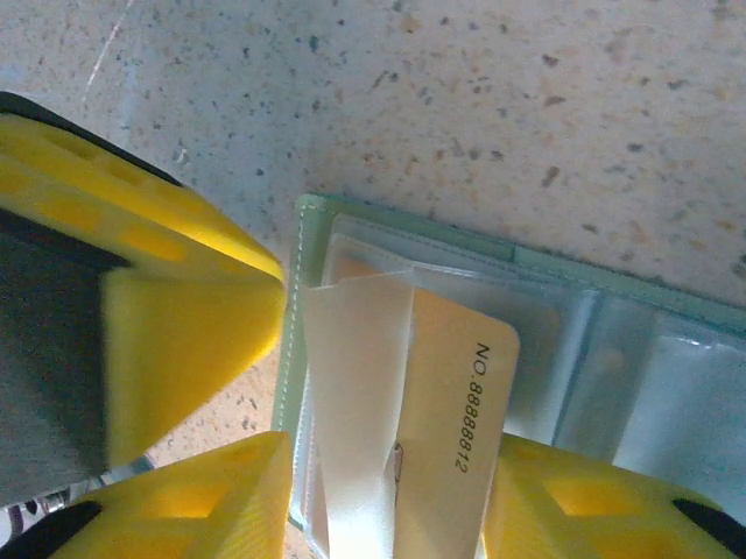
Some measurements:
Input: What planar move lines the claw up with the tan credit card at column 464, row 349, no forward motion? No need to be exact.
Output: Right by 1 centimetre; up by 3 centimetres.
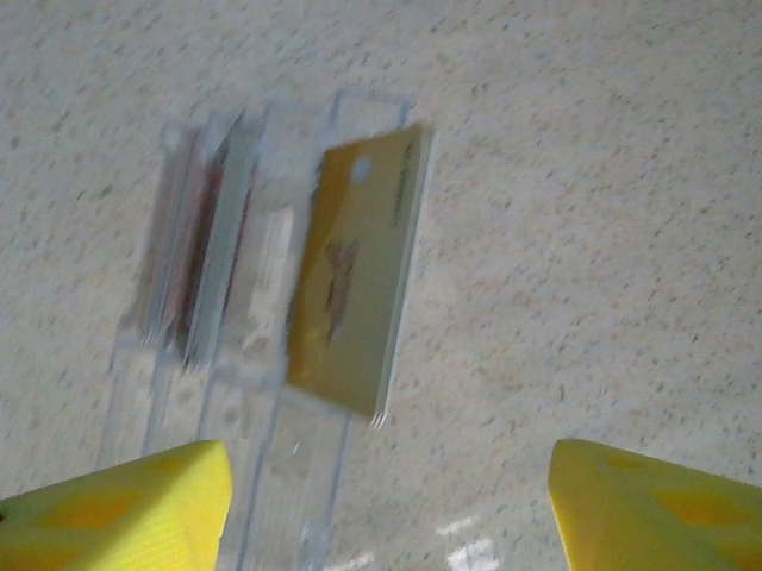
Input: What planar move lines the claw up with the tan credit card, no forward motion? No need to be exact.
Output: Left by 1 centimetre; up by 2 centimetres.
